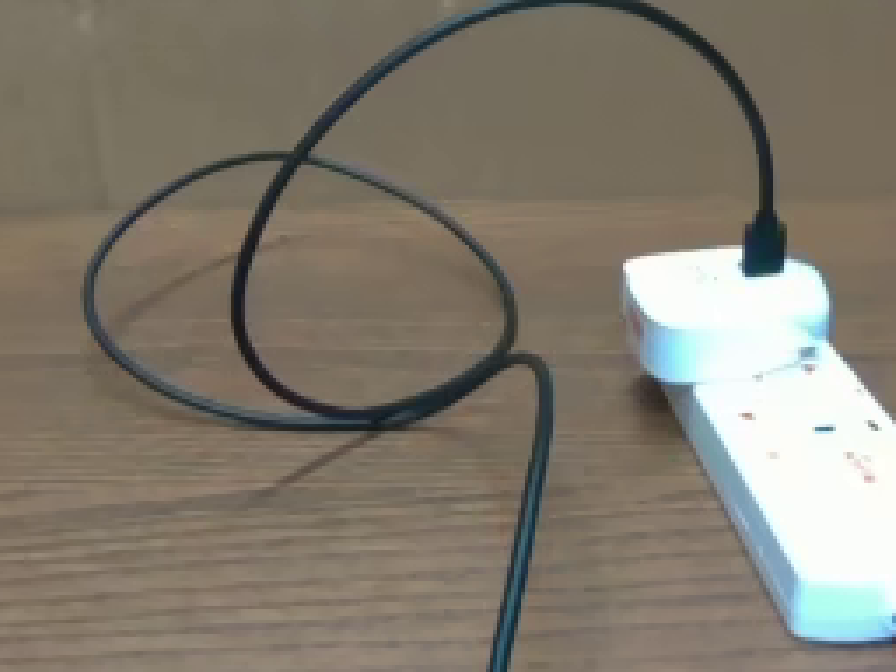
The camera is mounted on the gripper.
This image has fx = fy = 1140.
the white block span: 7.1 centimetres
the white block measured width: 4.9 centimetres
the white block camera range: 40.4 centimetres
